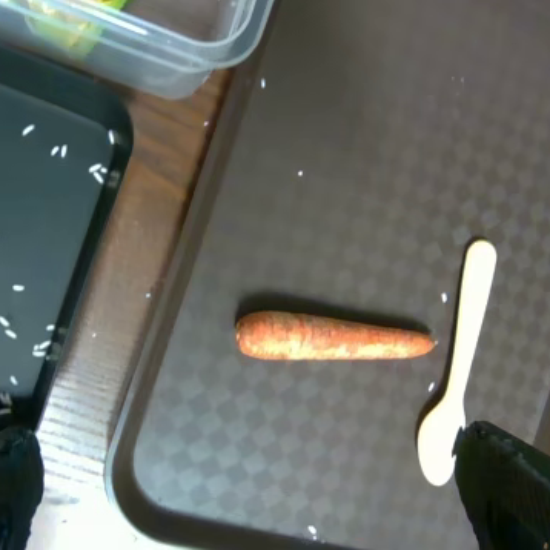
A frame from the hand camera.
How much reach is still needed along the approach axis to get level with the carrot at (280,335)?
approximately 6.6in
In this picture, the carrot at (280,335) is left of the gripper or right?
right
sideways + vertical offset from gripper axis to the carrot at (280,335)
0.8in to the right, 3.3in down
